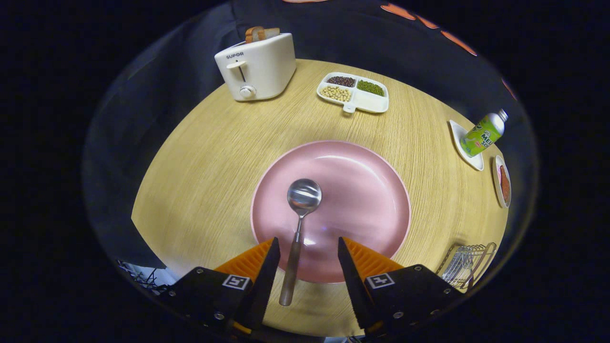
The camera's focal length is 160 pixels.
the metal spoon near x=299, y=224 depth (from camera):
18 cm
estimated depth of the round wooden table near x=215, y=157:
25 cm
farthest of the point at x=254, y=121 and the white toaster near x=257, y=68:
The point at x=254, y=121
closer to viewer the pink plate near x=361, y=190 vs the point at x=397, y=111:
The pink plate near x=361, y=190
extra camera distance the point at x=332, y=118 compared to the point at x=407, y=188:
6 cm
